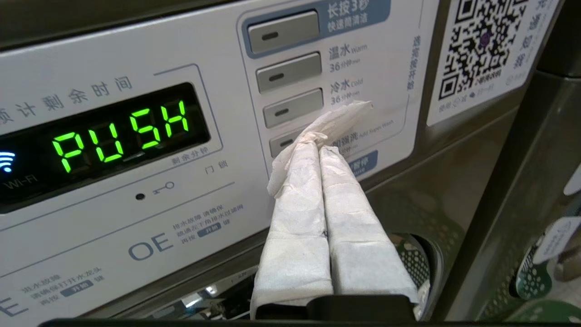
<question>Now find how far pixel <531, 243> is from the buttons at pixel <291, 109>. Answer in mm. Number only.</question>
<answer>482</answer>
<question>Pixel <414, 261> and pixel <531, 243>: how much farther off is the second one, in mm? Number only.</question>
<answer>77</answer>
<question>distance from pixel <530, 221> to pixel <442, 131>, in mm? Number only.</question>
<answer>294</answer>
